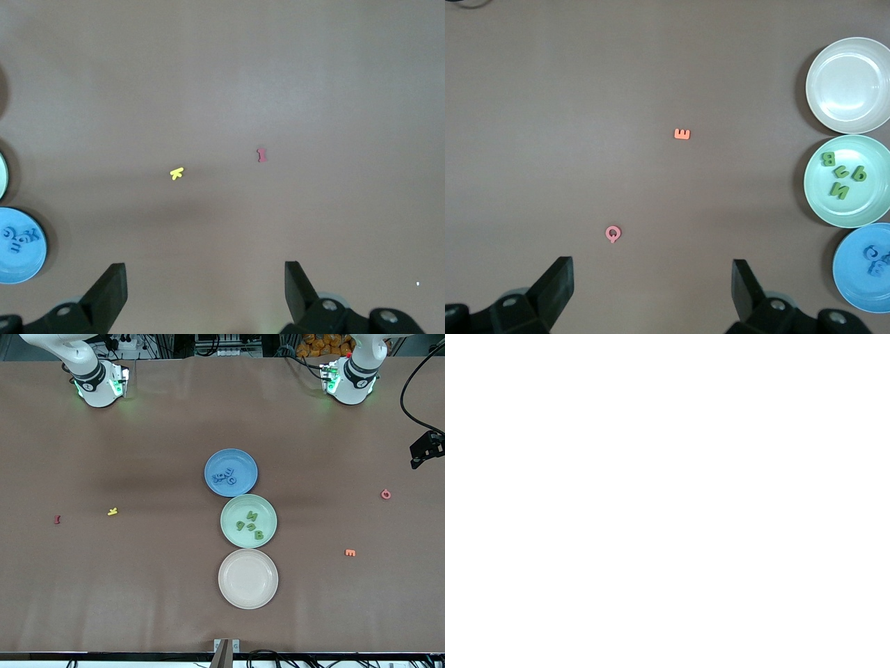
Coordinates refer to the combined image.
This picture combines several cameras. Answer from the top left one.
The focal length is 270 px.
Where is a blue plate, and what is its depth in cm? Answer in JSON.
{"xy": [21, 268], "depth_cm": 68.5}
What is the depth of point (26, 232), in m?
0.671
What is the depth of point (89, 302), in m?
0.113
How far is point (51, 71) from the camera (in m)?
0.623
